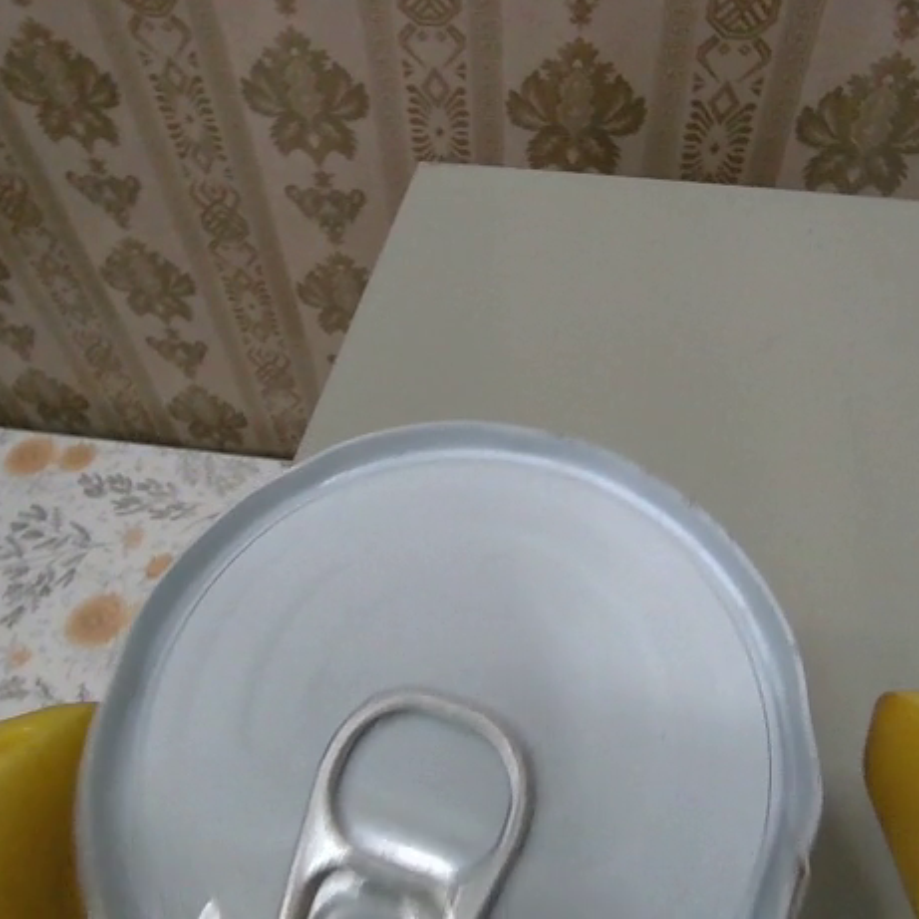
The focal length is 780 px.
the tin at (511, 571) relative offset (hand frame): Right by 0.2 centimeters, up by 1.9 centimeters, forward by 0.8 centimeters.
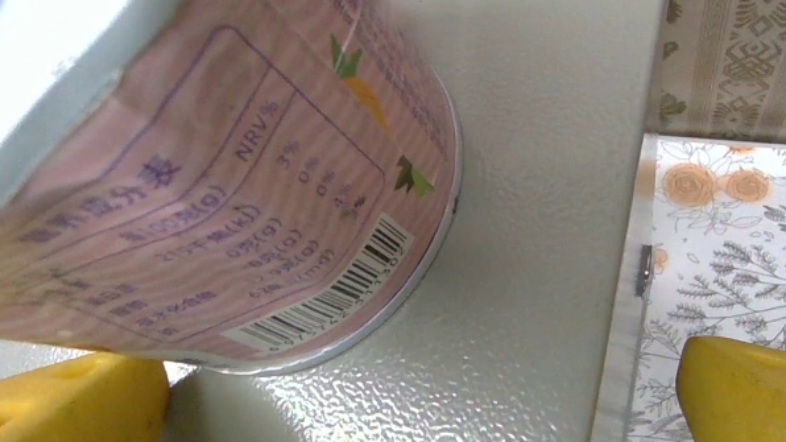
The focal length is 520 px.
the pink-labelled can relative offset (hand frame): Left by 2.0 centimeters, up by 4.6 centimeters, back by 2.5 centimeters.
